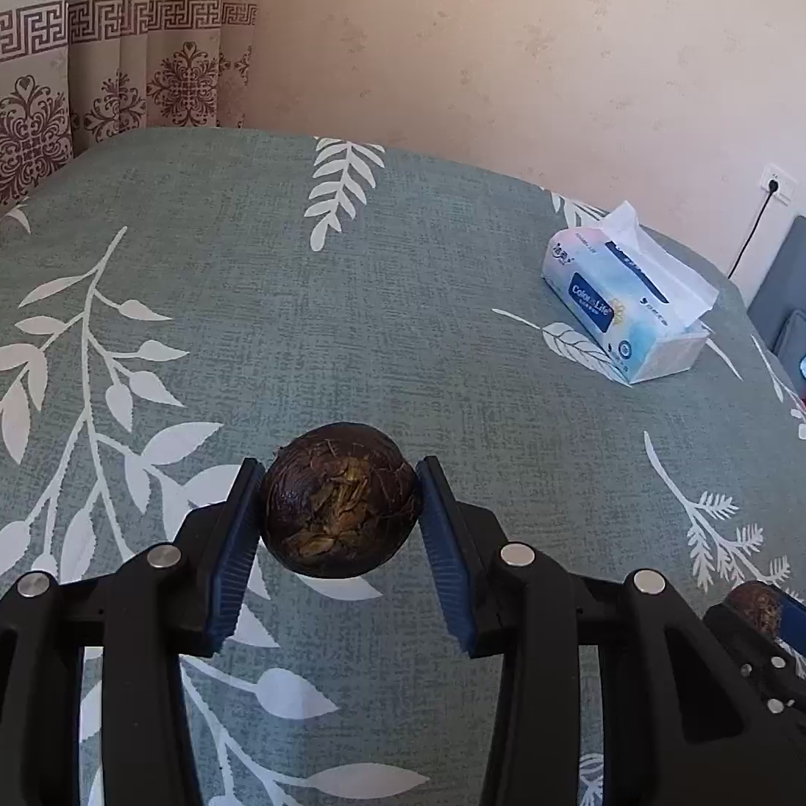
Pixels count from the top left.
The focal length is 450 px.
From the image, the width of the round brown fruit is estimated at 0.040 metres.
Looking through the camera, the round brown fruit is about 0.098 metres away.
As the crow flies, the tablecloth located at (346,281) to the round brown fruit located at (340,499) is 0.208 metres.
